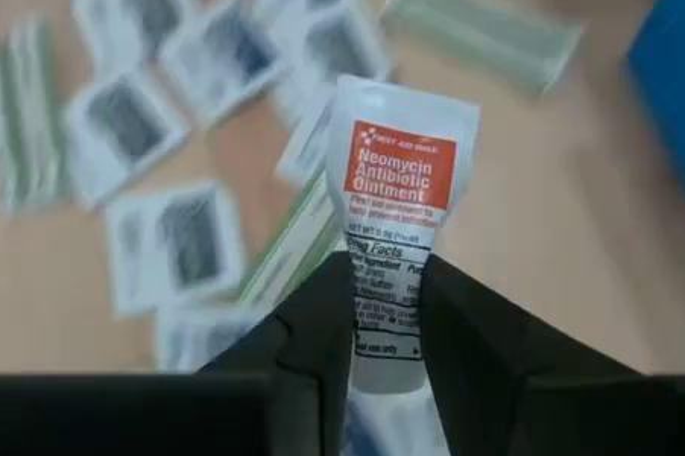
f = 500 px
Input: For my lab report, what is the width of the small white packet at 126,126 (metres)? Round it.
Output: 0.05 meters
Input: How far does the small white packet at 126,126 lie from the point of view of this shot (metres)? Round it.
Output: 0.22 meters
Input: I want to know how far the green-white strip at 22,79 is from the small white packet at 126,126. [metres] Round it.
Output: 0.06 meters
